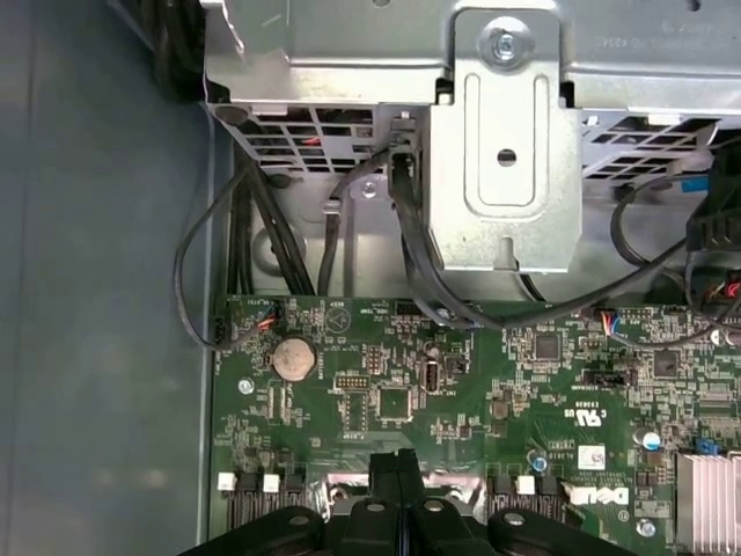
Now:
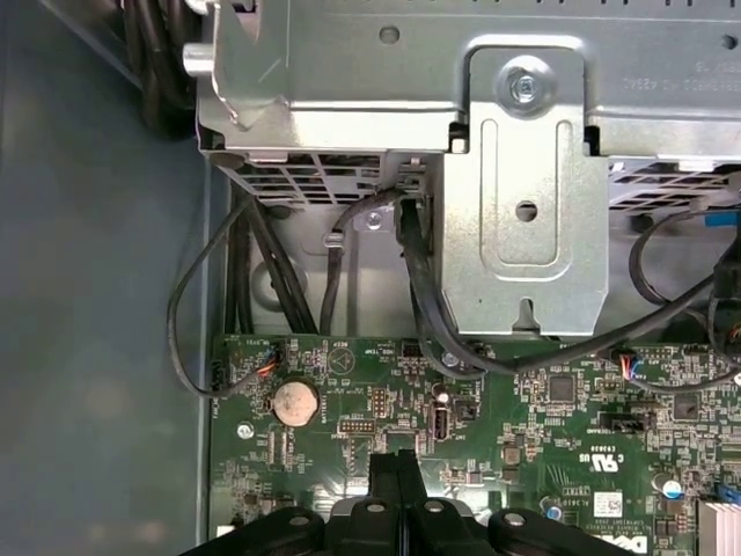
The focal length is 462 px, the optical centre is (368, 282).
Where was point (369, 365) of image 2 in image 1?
[364, 324]
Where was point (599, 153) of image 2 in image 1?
[573, 105]
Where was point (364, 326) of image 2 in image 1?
[359, 289]
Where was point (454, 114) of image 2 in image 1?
[440, 70]
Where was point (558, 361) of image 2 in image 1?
[544, 320]
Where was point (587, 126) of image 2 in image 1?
[563, 82]
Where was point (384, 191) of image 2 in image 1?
[379, 154]
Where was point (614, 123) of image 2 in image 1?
[587, 78]
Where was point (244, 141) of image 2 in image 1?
[248, 93]
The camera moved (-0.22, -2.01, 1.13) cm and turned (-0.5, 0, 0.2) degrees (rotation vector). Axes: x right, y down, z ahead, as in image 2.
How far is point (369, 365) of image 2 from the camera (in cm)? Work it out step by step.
Same point in image 1: (364, 324)
Lens distortion: small
With the camera's turn undone = (364, 324) rotated by (0.5, 0, -0.2) degrees = (364, 320)
Disparity in y = 320 − 365 = -45 px
Pixels from centre = 320 − 282 = 38 px
Depth = (focal length × move down − pixels from centre × move ahead) ÷ disparity = (462 × (-2.01) − 38 × 1.13) ÷ (-45) = (-928.62 − 42.94) ÷ (-45) = -971.56 ÷ (-45) = 21.6 cm
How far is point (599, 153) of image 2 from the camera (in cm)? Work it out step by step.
Same point in image 1: (573, 105)
Lens distortion: small
With the camera's turn undone = (573, 105) rotated by (0.5, 0, -0.2) degrees = (573, 100)
Disparity in y = 100 − 153 = -53 px
Pixels from centre = 100 − 282 = -182 px
Depth = (focal length × move down − pixels from centre × move ahead) ÷ disparity = (462 × (-2.01) − (-182) × 1.13) ÷ (-53) = (-928.62 − (-205.66)) ÷ (-53) = -722.96 ÷ (-53) = 13.6 cm
